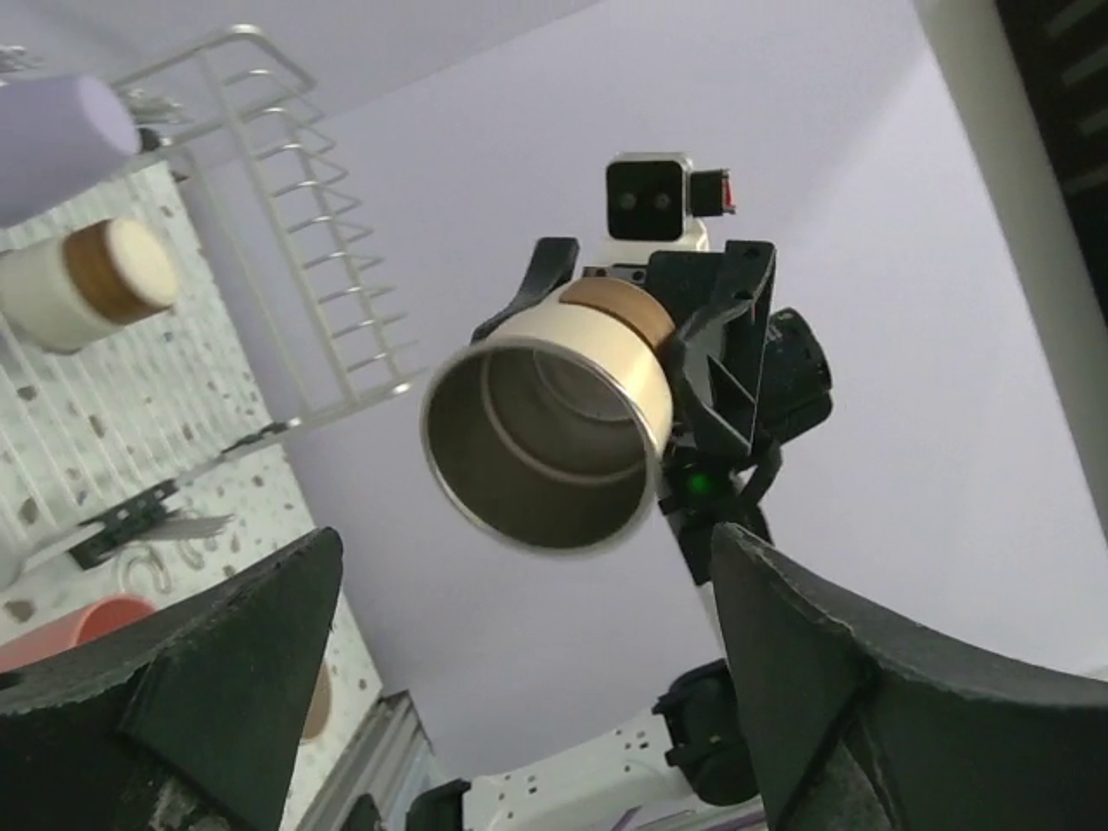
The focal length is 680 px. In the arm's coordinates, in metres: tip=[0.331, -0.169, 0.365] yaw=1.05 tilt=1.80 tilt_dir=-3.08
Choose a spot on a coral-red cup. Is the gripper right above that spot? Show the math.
Coral-red cup: at (106, 615)
Where the gripper would land: left of the picture
Error right in the picture ≈ 0.026 m
Error up in the picture ≈ 0.195 m
Picture right, in the arm's axes = (cos(yaw), sin(yaw)) = (cos(1.05), sin(1.05)) = (0.498, 0.867)
Picture up, in the arm's axes = (-sin(yaw), cos(yaw)) = (-0.867, 0.498)
Move = error right × picture right + error up × picture up = 0.026 × (0.498, 0.867) + 0.195 × (-0.867, 0.498) = (-0.156, 0.120) m
Goal = tip + move = (0.331, -0.169) + (-0.156, 0.120) = (0.175, -0.049) m
Distance to move = √((-0.156)² + 0.120²) = 0.197 m
Lined up (within 0.02 m)? 0.197 ≥ 0.02, so no
